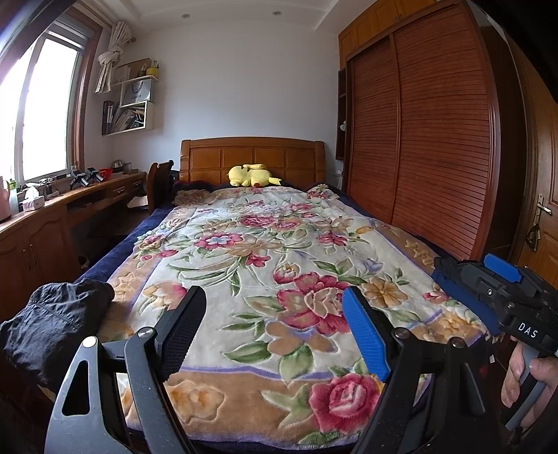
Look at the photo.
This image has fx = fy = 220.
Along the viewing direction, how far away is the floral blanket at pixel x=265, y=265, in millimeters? 723 mm
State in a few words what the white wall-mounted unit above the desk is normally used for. holding books and small items
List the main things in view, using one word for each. bed, headboard, wardrobe, window, desk, shelf, cushion, door, hand, gripper
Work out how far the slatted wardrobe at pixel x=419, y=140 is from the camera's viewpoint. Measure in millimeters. 865 mm
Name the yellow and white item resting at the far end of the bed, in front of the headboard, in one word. plushie
